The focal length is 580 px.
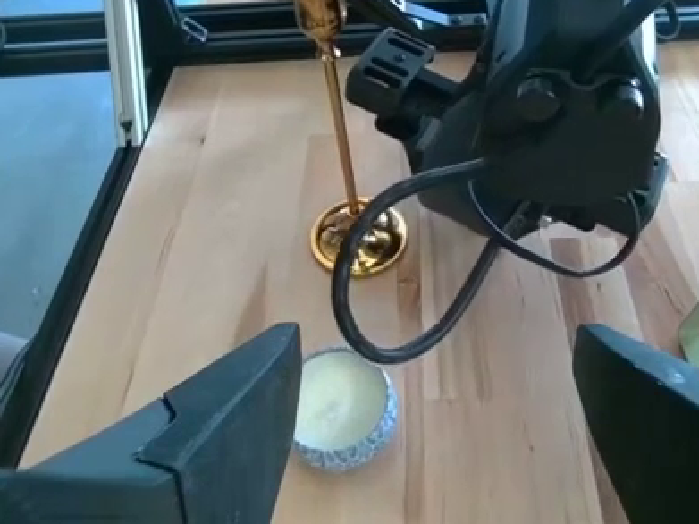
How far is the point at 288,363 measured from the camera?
3.78 inches

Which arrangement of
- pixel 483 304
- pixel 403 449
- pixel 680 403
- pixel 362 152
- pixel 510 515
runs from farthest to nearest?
pixel 362 152
pixel 483 304
pixel 403 449
pixel 510 515
pixel 680 403

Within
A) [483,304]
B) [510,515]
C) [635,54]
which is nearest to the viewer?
[635,54]

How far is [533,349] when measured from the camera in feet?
1.106

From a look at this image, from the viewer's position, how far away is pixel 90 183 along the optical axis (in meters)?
0.497

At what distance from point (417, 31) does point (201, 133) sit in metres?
0.209

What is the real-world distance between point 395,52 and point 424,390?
193 millimetres

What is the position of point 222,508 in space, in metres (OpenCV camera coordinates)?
(-0.015, 0.029, 0.071)

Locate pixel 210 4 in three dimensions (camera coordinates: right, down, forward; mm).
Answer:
(-135, -250, 565)

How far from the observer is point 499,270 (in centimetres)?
37.3

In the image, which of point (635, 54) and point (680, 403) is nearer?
point (680, 403)

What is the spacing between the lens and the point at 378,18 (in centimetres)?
50.5

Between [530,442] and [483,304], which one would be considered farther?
[483,304]

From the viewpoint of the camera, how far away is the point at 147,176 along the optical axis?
1.532 ft

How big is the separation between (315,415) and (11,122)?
6.338 feet

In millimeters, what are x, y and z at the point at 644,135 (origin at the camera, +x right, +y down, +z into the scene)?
(97, -42, 181)

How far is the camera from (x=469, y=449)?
30.9cm

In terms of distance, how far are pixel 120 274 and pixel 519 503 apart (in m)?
0.294

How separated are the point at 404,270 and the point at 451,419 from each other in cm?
10.4

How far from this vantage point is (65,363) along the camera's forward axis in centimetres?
37.3

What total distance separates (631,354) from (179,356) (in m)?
0.319

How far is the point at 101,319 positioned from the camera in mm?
390
